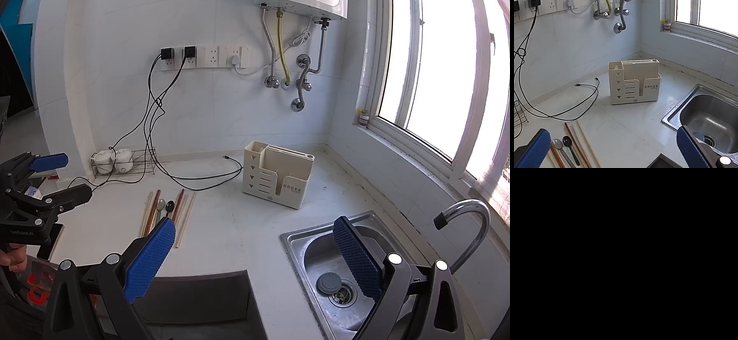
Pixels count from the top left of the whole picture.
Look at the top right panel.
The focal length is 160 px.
Operator: How wide does the cream holder seen at <633, 82> measure?
1) 21 cm
2) 41 cm
3) 6 cm
4) 11 cm
Robot: 1) 21 cm
Operator: Depth estimate for the cream holder seen at <633, 82>, please.
1) 62 cm
2) 128 cm
Robot: 1) 62 cm
Operator: Tell me the distance between the cream holder seen at <633, 82> and the black spoon seen at <568, 144>.
1) 73 cm
2) 34 cm
3) 16 cm
4) 155 cm
Robot: 2) 34 cm
